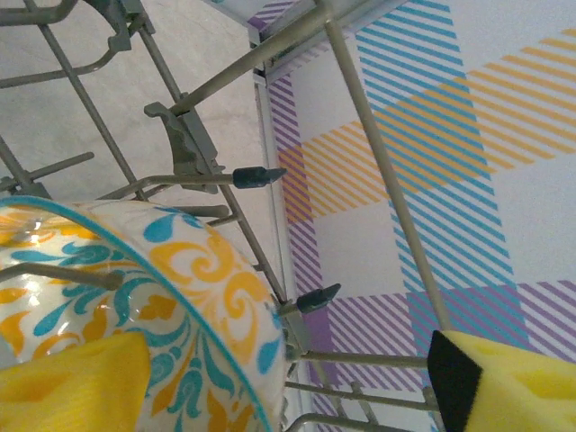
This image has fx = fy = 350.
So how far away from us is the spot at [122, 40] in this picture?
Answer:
15.2cm
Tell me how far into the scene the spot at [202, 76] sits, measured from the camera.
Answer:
28.6cm
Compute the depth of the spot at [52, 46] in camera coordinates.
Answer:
16.1cm
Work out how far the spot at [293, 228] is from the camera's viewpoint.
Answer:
39.7cm
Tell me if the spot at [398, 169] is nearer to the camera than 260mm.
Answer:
nope
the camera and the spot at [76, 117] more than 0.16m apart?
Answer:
yep
